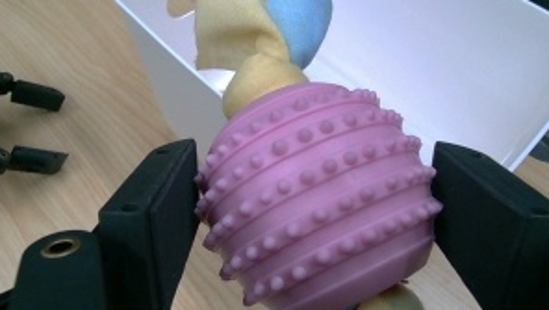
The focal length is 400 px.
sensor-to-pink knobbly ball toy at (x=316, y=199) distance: 7.9 cm
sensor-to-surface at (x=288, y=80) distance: 10.1 cm
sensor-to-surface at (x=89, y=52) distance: 43.1 cm
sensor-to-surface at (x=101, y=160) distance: 35.7 cm
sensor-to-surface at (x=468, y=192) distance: 8.2 cm
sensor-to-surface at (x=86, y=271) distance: 6.2 cm
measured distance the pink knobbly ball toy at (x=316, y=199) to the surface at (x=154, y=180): 3.2 cm
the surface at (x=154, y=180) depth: 8.1 cm
